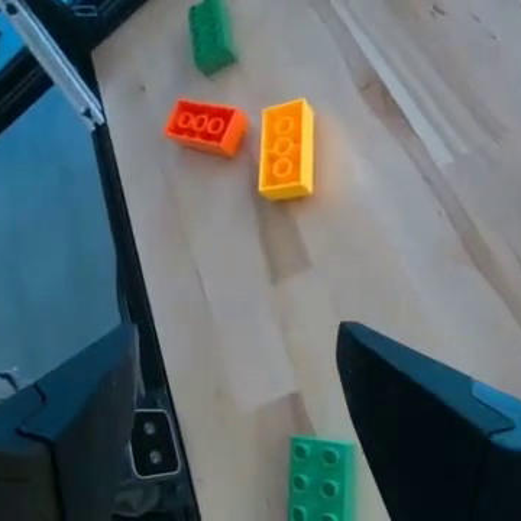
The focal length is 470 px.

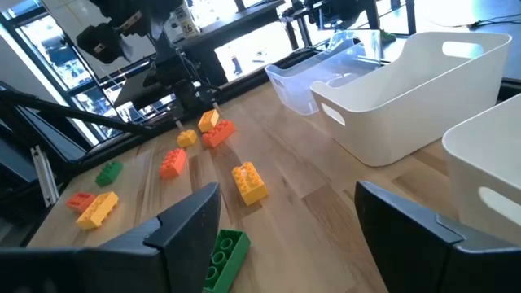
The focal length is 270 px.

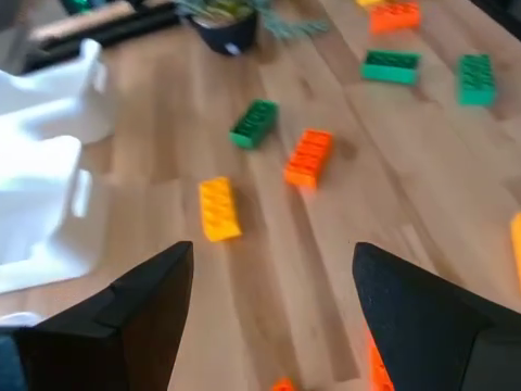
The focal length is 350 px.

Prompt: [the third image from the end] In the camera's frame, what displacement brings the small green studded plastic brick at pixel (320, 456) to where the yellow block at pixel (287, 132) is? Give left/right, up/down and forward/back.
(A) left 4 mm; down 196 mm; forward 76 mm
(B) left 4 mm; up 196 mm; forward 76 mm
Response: (B) left 4 mm; up 196 mm; forward 76 mm

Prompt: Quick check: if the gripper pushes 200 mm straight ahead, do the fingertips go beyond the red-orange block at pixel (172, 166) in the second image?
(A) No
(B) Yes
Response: (A) No

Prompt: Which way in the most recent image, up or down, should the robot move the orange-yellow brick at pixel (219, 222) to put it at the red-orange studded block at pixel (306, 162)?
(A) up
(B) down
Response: (A) up

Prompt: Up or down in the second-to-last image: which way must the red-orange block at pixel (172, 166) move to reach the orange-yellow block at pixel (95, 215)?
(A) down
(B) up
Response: (A) down

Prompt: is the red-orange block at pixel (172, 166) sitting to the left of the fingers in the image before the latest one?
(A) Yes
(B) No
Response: (A) Yes

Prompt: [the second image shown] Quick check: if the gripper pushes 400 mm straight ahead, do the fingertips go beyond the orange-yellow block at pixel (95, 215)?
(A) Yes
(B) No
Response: (A) Yes

